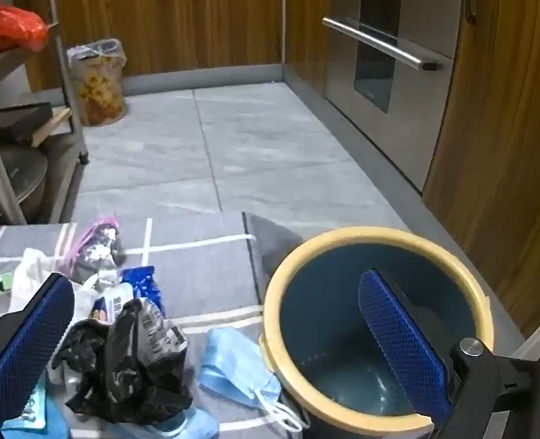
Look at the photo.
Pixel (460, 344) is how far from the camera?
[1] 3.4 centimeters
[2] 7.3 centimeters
2
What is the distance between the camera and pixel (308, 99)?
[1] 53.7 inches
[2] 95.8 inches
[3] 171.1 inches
1
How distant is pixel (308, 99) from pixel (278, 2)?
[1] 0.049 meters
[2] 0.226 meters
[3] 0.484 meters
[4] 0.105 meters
3
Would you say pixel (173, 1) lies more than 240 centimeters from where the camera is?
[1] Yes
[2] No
2
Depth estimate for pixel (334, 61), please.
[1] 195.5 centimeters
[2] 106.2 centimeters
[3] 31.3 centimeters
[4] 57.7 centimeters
2
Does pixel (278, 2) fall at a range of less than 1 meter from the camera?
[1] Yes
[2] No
2
